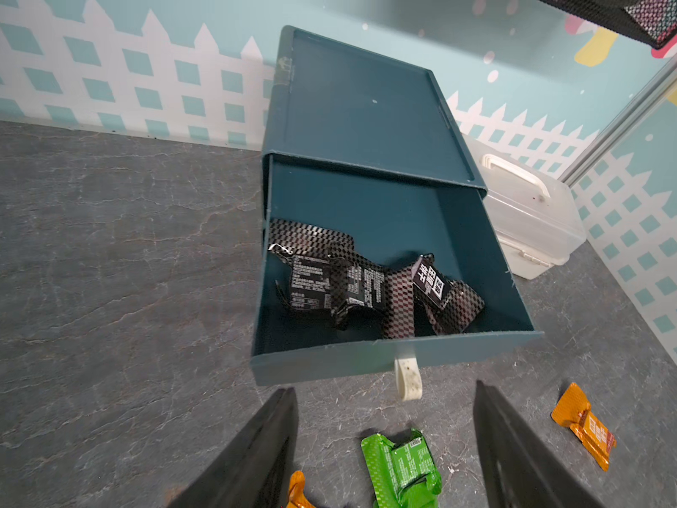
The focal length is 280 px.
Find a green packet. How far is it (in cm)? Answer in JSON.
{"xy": [399, 467], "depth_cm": 29.2}
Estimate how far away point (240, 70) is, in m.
0.441
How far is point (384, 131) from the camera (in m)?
0.256
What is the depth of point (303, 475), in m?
0.278
